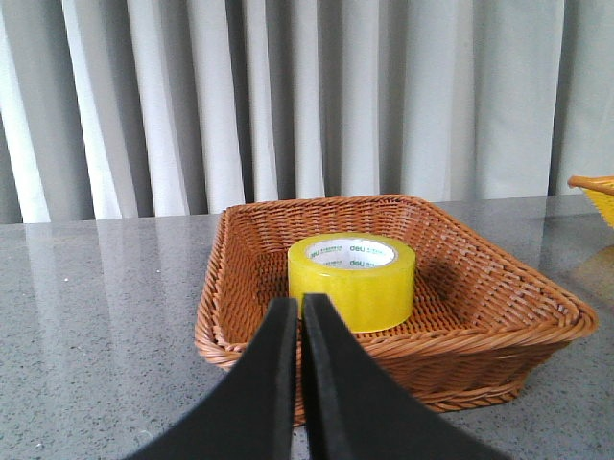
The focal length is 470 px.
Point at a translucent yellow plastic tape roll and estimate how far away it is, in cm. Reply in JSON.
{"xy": [363, 270], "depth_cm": 36.8}
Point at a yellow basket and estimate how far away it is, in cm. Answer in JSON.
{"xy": [598, 189], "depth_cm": 56.9}
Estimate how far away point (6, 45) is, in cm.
64.6
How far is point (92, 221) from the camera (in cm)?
73.5
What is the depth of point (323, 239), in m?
0.44
